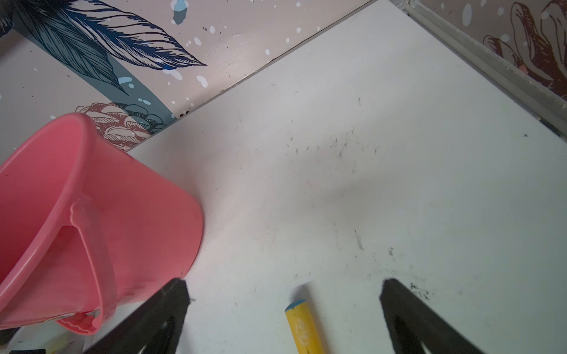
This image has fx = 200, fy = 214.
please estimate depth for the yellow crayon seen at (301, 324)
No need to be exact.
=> roughly 8 inches
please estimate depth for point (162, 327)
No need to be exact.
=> roughly 3 inches
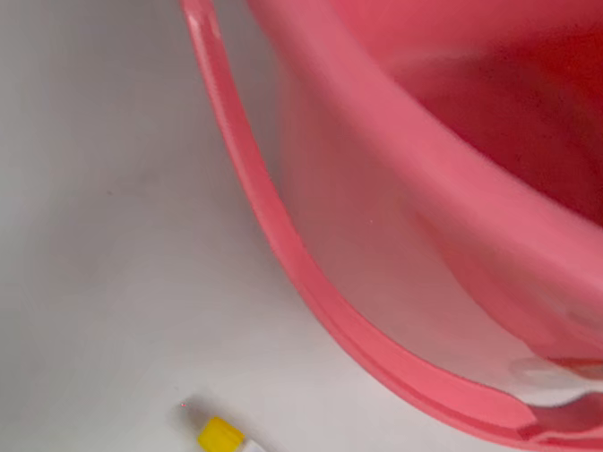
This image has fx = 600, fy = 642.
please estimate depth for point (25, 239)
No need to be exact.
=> roughly 11 inches
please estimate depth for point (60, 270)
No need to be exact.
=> roughly 10 inches
